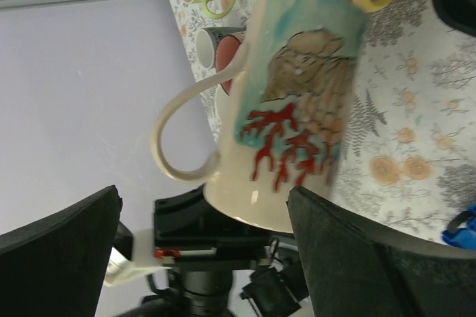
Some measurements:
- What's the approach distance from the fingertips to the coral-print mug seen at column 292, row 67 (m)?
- Estimated 0.068 m.
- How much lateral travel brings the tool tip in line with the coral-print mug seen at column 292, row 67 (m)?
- Close to 0.051 m to the right.
